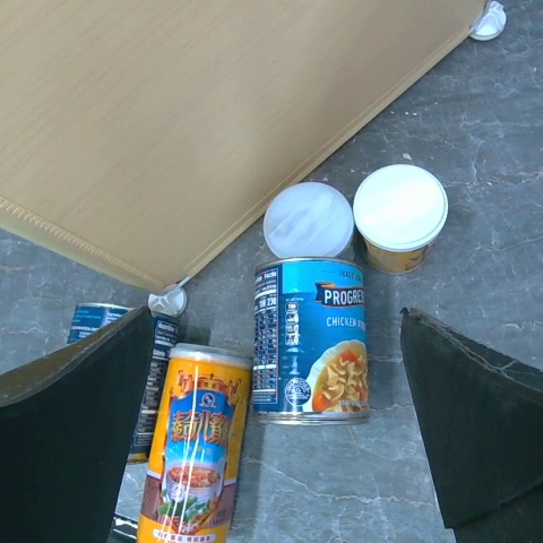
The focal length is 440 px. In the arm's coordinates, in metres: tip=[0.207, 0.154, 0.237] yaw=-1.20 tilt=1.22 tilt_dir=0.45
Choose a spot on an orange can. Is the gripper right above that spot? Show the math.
Orange can: at (188, 497)
Going straight down, the gripper lands at: (323, 368)
Offset right in the picture ~ -0.096 m
Offset up in the picture ~ -0.082 m
Picture right, in the arm's axes = (cos(yaw), sin(yaw)) = (cos(-1.20), sin(-1.20)) = (0.362, -0.932)
Picture up, in the arm's axes = (-sin(yaw), cos(yaw)) = (0.932, 0.362)
Move = offset right * picture right + offset up * picture up = -0.096 * (0.362, -0.932) + (-0.082) * (0.932, 0.362) = (-0.111, 0.060) m
Goal = tip + move = (0.207, 0.154) + (-0.111, 0.060) = (0.096, 0.214) m
Length of the move = sqrt((-0.111)**2 + 0.060**2) = 0.126 m
Lined up (within 0.02 m)? 0.126 >= 0.02, so no
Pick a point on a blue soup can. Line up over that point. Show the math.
Blue soup can: at (309, 361)
Going straight down, the gripper lands at: (323, 368)
Offset right in the picture ~ -0.009 m
Offset up in the picture ~ 0.005 m
Picture right, in the arm's axes = (cos(yaw), sin(yaw)) = (cos(-1.20), sin(-1.20)) = (0.362, -0.932)
Picture up, in the arm's axes = (-sin(yaw), cos(yaw)) = (0.932, 0.362)
Move = offset right * picture right + offset up * picture up = -0.009 * (0.362, -0.932) + 0.005 * (0.932, 0.362) = (0.001, 0.010) m
Goal = tip + move = (0.207, 0.154) + (0.001, 0.010) = (0.208, 0.164) m
Length of the move = sqrt(0.001**2 + 0.010**2) = 0.010 m
Lined up already (within 0.02 m)? 0.010 < 0.02, so yes
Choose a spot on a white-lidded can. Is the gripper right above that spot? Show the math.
White-lidded can: at (399, 203)
Going straight down, the gripper lands at: (323, 368)
Offset right in the picture ~ 0.058 m
Offset up in the picture ~ 0.116 m
Picture right, in the arm's axes = (cos(yaw), sin(yaw)) = (cos(-1.20), sin(-1.20)) = (0.362, -0.932)
Picture up, in the arm's axes = (-sin(yaw), cos(yaw)) = (0.932, 0.362)
Move = offset right * picture right + offset up * picture up = 0.058 * (0.362, -0.932) + 0.116 * (0.932, 0.362) = (0.129, -0.012) m
Goal = tip + move = (0.207, 0.154) + (0.129, -0.012) = (0.336, 0.142) m
Length of the move = sqrt(0.129**2 + (-0.012)**2) = 0.130 m
Lined up (within 0.02 m)? 0.130 >= 0.02, so no
